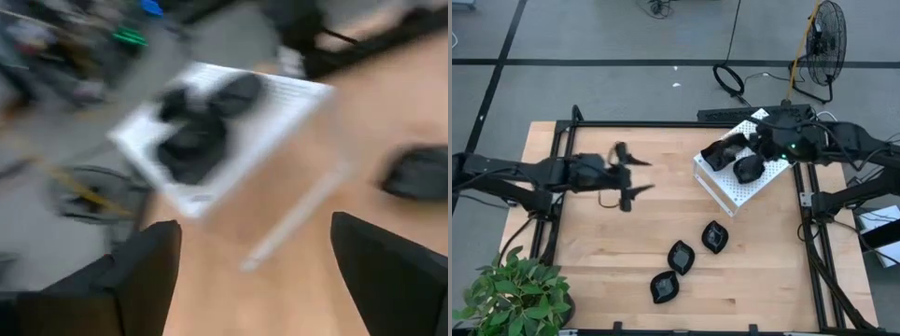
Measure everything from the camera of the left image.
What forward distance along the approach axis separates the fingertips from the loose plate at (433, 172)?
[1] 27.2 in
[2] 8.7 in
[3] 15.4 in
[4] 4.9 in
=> 2
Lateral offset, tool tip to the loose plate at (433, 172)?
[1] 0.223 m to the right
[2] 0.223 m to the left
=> 1
